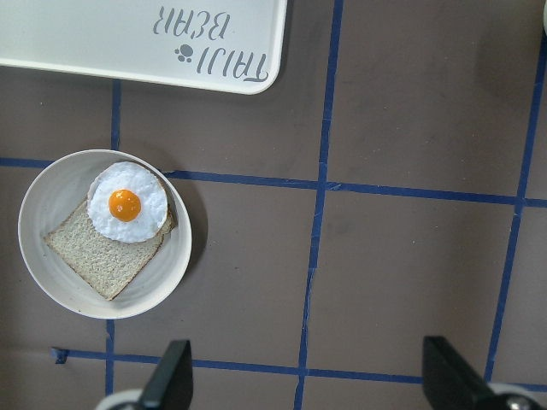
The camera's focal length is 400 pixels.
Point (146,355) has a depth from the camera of 51.1 cm.
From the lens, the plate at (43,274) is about 47.1 cm away.
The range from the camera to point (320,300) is 49.8 cm.
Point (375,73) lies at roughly 45.7 cm from the camera.
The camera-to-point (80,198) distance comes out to 47.7 cm.
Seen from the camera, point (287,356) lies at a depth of 51.0 cm.
